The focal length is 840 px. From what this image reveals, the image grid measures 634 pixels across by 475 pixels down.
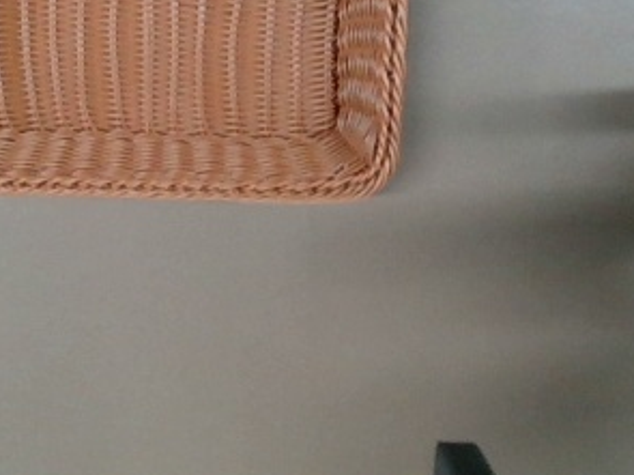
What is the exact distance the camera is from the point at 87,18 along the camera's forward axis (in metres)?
0.578

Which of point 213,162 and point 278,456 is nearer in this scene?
point 213,162

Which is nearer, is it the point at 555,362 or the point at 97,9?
the point at 97,9

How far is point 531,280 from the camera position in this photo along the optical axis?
2.165 feet

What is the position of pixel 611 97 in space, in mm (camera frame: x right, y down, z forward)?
(216, -104, 629)

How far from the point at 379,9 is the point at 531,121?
0.157 meters

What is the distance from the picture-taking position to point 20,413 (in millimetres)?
653

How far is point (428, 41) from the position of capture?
0.606m

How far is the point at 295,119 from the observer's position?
607mm

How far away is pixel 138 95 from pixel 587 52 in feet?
1.083

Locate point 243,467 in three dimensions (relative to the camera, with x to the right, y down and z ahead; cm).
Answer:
(-6.0, 18.3, 68.0)

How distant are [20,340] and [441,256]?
0.332m

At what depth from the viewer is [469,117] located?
623 mm

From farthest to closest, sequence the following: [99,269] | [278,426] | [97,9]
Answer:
[278,426], [99,269], [97,9]

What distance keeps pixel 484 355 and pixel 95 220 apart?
0.319m

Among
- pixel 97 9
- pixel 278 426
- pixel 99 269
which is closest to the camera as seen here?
pixel 97 9

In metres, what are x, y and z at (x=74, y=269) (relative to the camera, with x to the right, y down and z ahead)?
(-0.186, 0.025, 0.627)

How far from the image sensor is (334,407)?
0.673 metres

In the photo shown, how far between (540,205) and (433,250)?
87mm

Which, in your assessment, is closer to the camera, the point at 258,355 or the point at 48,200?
the point at 48,200

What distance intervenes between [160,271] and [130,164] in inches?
3.95

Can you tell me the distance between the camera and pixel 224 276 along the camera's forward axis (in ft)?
2.096

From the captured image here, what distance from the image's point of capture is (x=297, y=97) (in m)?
0.603
